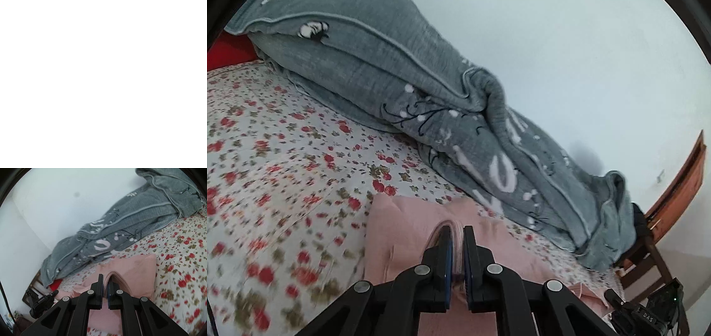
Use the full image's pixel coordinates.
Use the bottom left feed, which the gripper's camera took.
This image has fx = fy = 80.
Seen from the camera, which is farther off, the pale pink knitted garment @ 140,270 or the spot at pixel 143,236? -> The spot at pixel 143,236 lies farther out.
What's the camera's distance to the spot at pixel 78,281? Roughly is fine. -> It's 54 centimetres away.
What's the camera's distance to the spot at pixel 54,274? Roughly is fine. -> I'd estimate 68 centimetres.
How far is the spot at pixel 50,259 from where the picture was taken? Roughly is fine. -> Maybe 73 centimetres.
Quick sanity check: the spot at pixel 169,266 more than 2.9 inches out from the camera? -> Yes.
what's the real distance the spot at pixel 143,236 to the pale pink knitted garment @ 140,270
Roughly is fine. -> Somewhere around 20 centimetres.
